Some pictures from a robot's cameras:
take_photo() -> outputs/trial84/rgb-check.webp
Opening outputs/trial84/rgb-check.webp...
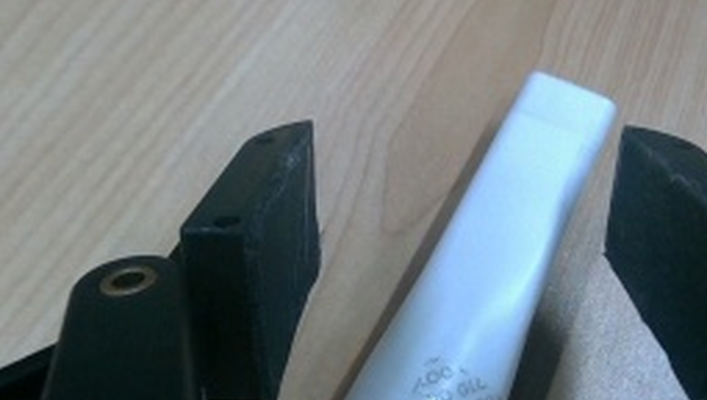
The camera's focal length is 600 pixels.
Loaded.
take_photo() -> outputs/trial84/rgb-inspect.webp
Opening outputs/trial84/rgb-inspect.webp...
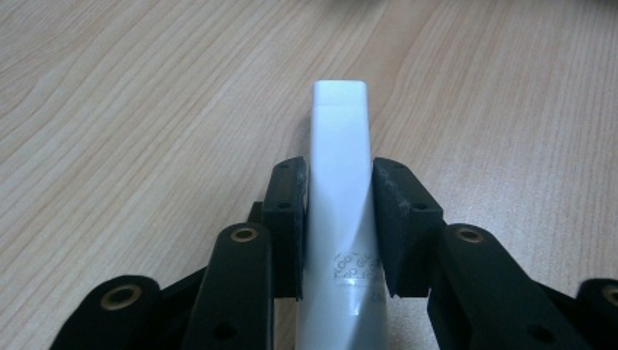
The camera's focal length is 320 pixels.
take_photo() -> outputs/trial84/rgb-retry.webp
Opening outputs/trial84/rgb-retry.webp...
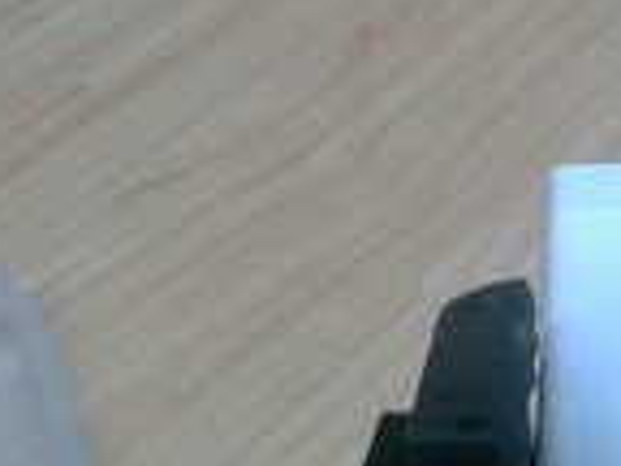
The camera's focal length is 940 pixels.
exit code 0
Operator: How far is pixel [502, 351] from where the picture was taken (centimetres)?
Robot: 8.8 cm
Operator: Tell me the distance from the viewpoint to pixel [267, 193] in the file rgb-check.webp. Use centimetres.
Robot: 7.9 cm
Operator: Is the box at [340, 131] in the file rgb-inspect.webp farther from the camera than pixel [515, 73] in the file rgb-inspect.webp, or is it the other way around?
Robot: pixel [515, 73] in the file rgb-inspect.webp
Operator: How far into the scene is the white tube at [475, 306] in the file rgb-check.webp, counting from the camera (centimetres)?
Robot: 9.9 cm
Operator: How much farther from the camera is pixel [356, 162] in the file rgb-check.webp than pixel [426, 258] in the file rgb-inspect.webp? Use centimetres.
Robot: 6.2 cm
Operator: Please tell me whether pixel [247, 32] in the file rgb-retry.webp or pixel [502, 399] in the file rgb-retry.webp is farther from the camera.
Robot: pixel [247, 32] in the file rgb-retry.webp
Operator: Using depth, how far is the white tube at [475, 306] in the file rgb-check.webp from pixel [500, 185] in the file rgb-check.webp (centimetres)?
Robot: 2.5 cm
